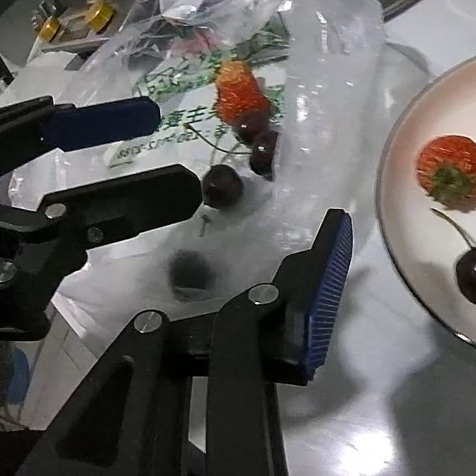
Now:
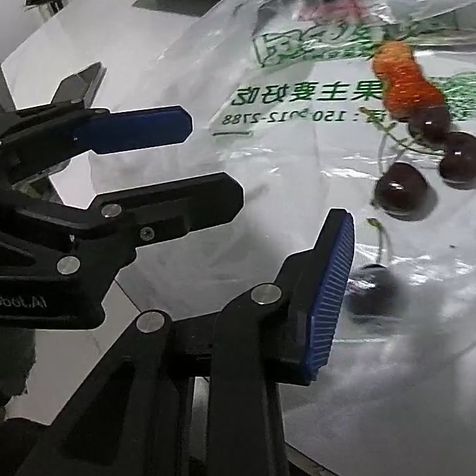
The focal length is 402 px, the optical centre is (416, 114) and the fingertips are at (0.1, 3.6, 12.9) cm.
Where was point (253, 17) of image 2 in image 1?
[124, 65]
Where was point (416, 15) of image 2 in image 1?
[245, 35]
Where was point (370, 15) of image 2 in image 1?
[216, 43]
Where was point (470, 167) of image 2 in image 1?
[270, 159]
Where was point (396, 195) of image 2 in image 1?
[215, 192]
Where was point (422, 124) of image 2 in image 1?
[240, 128]
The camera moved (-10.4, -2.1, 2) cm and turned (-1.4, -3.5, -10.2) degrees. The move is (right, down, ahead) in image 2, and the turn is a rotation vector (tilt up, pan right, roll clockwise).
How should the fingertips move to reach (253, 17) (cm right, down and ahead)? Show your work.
In image 1: (124, 65)
Lens distortion: too large to triangulate
Depth ≈ 26.5 cm
Right of the camera ≈ -11.7 cm
Down from the camera ≈ -6.9 cm
Offset = (right, down, depth) − fingertips = (-11.7, -6.9, 26.5) − (0.1, 3.6, 12.9) = (-11.8, -10.5, 13.6) cm
Between the fingers? no
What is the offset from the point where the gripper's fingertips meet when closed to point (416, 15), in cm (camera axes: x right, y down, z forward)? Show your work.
In image 1: (245, 35)
Lens distortion: too large to triangulate
Depth ≈ 28.6 cm
Right of the camera = (x − centre x) × depth ÷ focal length = (416 − 416) × 28.6 ÷ 402 = 0.0 cm
Down from the camera = (y − centre y) × depth ÷ focal length = (15 − 114) × 28.6 ÷ 402 = -7.0 cm
Offset = (right, down, depth) − fingertips = (0.0, -7.0, 28.6) − (0.1, 3.6, 12.9) = (-0.1, -10.6, 15.7) cm
Between the fingers? no
